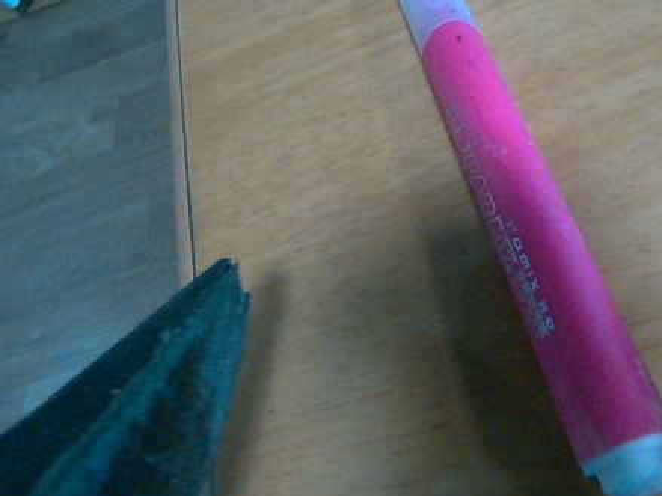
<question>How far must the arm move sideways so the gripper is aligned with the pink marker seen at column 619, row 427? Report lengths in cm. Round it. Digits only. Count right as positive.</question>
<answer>2</answer>
